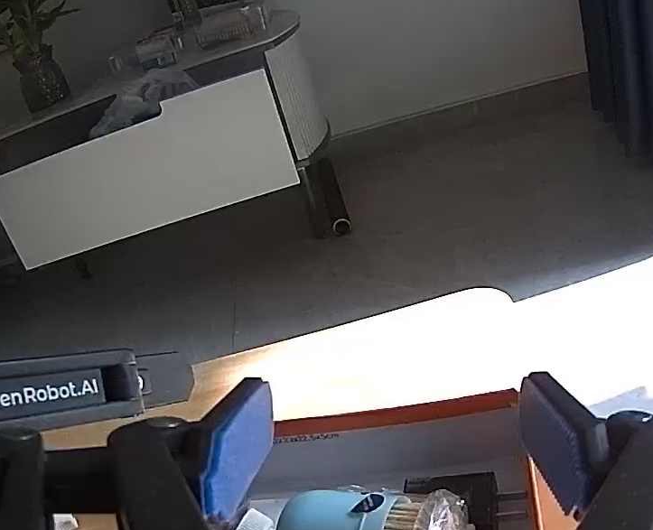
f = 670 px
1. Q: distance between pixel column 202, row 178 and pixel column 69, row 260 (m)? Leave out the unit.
0.65
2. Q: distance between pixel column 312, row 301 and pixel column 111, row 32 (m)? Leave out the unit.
0.81
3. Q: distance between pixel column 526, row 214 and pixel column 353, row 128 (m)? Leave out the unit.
0.56
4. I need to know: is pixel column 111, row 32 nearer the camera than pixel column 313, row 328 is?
no
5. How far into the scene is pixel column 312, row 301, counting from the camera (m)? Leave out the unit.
1.24
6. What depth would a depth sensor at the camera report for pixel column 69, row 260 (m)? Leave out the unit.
1.67
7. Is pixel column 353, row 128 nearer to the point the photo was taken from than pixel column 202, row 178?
no
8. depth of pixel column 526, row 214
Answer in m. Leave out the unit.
1.27
